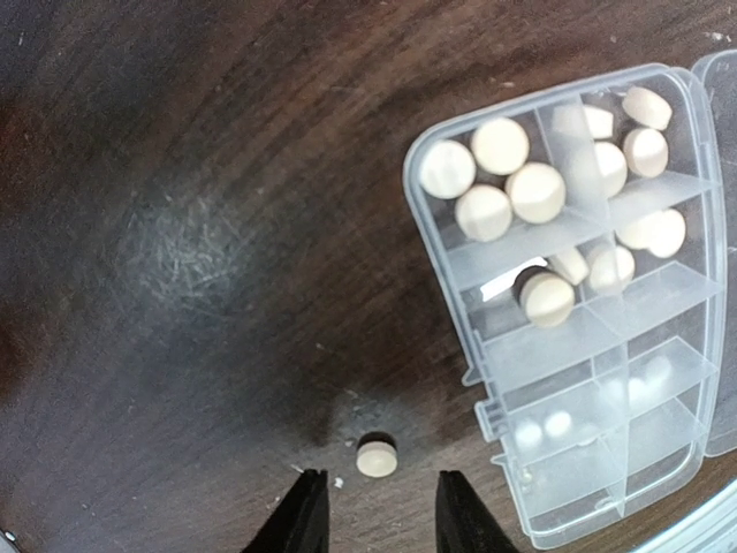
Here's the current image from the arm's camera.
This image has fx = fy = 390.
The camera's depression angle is 70 deg.
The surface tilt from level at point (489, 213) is 4 deg.
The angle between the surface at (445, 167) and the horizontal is 2 deg.
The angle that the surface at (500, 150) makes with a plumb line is 87 deg.
